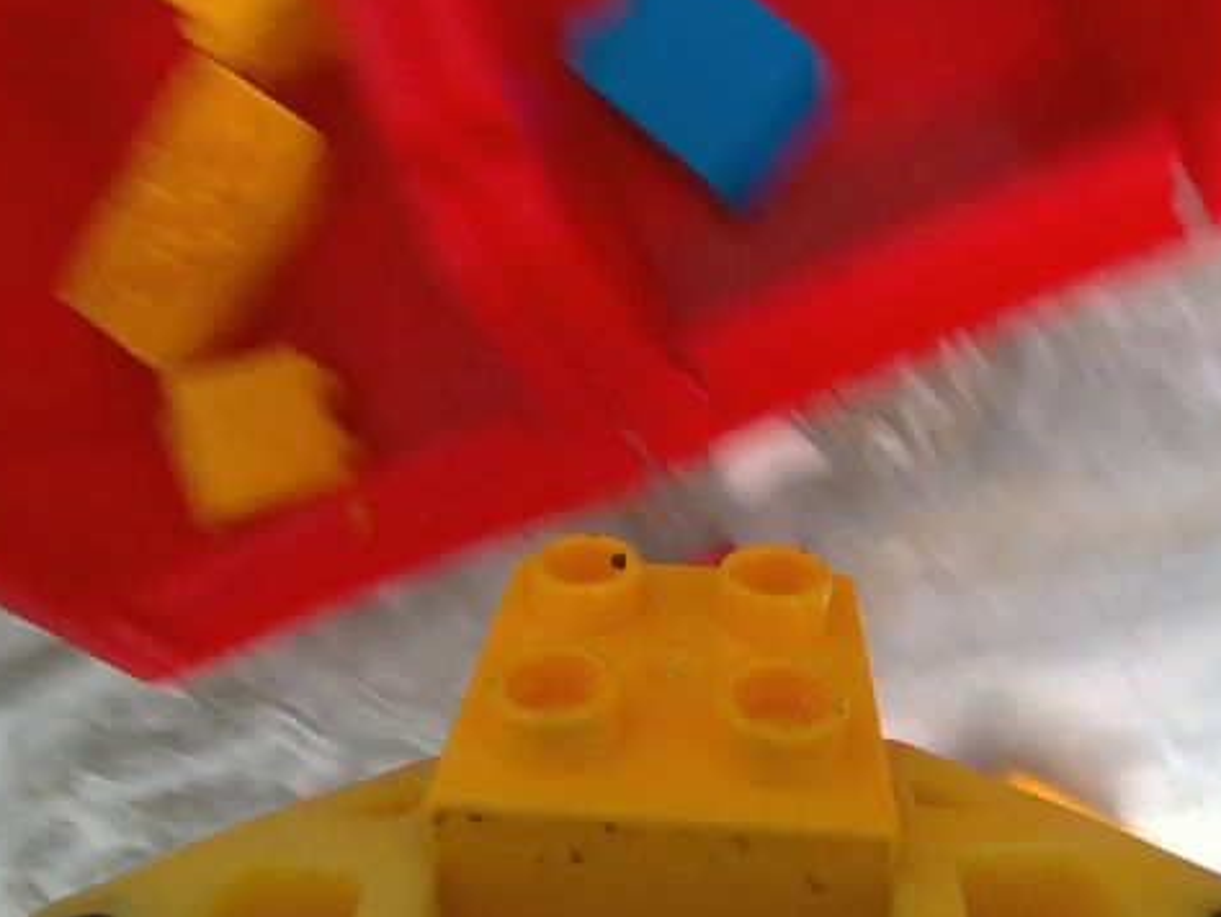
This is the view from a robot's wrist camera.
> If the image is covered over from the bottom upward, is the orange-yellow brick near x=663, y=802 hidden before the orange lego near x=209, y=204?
Yes.
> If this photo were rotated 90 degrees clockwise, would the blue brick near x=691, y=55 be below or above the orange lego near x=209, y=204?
Below.
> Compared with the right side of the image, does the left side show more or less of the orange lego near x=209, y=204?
More.
